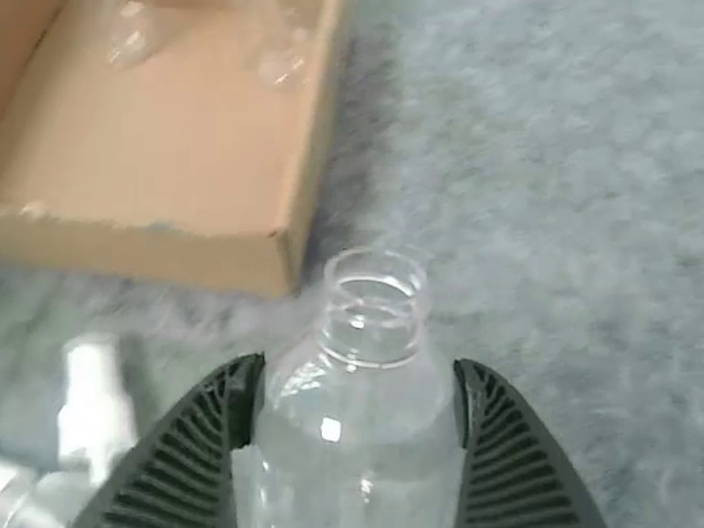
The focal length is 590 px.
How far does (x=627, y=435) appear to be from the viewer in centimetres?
25.9

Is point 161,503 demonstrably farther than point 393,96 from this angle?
No

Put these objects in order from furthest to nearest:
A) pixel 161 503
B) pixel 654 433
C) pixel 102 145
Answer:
pixel 102 145
pixel 654 433
pixel 161 503

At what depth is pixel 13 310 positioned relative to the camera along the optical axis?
0.286 metres

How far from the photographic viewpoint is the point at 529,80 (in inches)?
14.62

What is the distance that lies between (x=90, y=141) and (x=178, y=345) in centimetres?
14.4

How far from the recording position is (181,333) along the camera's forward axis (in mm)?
284

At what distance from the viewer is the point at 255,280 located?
27.8cm

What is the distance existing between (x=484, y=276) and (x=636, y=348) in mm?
80

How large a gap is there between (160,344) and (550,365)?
0.184 meters

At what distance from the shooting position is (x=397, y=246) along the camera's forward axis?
0.309 m

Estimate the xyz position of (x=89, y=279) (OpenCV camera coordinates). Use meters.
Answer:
(-0.130, 0.008, 0.299)

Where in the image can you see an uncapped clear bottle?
[361,425]

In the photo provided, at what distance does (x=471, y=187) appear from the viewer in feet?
1.082

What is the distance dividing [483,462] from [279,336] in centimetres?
19.2

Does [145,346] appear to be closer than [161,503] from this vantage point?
No

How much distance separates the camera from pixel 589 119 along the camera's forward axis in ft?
1.162

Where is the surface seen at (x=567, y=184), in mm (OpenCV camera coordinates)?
(121, -44, 329)
